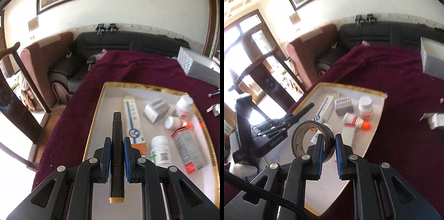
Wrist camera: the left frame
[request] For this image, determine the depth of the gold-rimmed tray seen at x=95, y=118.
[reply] Roughly 16.6cm
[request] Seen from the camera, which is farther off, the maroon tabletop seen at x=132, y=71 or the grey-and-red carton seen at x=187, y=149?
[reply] The maroon tabletop
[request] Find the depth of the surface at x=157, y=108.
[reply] Roughly 18.6cm
